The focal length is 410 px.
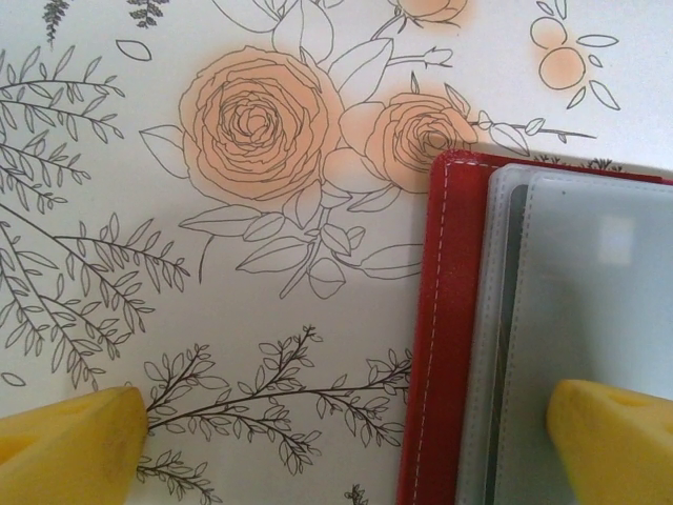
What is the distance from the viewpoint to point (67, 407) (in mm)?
80

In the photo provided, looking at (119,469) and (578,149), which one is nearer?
(119,469)

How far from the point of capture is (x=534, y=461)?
9.4 cm

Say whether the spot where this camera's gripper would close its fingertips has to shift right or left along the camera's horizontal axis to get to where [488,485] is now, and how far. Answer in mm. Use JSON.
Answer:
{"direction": "right", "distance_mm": 32}

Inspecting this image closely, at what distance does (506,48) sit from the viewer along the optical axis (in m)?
0.106

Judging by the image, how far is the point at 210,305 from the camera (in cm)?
9.9

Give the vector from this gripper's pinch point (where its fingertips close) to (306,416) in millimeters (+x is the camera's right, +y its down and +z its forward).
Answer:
(-10, 5, 5)

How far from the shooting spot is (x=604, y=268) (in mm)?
92

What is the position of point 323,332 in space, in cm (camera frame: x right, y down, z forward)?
(-0.4, 1.9, 10.0)

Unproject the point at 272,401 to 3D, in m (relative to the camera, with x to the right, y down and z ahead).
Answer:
(-0.016, 0.036, 0.099)

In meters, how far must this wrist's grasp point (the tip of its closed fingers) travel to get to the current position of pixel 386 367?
0.013

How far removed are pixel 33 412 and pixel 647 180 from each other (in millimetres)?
151

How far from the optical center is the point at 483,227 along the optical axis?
9.6 cm

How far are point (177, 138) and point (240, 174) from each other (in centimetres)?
1.8

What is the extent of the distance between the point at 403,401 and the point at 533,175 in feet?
0.201

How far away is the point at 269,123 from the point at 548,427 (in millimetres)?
99

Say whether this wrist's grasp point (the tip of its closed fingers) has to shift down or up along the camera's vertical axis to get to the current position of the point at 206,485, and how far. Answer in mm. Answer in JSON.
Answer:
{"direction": "down", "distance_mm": 21}

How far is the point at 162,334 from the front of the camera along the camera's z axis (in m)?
0.098

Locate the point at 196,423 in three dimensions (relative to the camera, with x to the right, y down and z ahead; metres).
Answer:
(-0.034, 0.041, 0.097)

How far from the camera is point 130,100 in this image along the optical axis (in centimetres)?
10.0

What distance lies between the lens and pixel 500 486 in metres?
0.093

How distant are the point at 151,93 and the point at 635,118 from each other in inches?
4.92

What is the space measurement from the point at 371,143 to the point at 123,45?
0.066 metres
